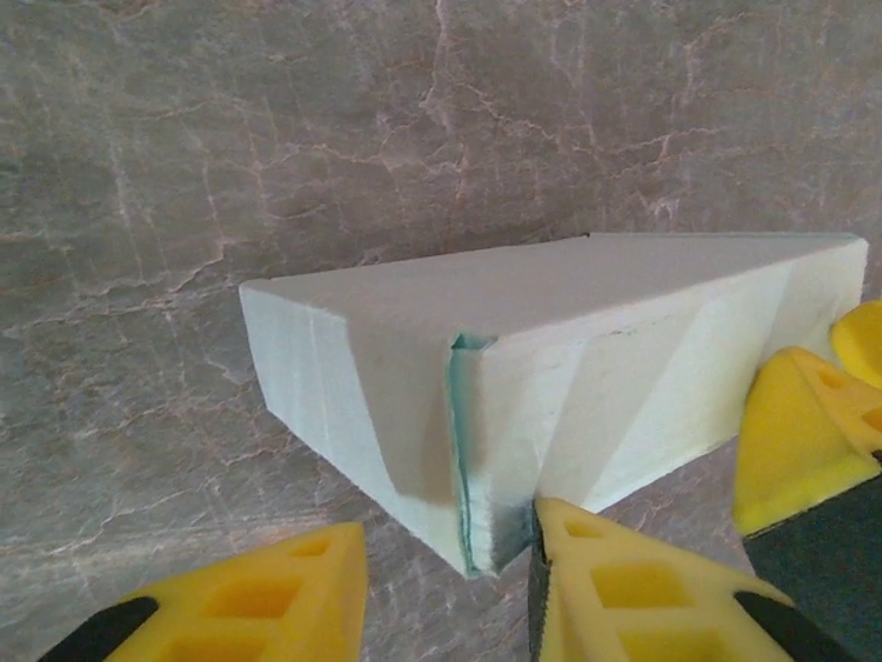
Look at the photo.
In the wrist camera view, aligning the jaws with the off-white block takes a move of 4 millimetres right and 31 millimetres up.
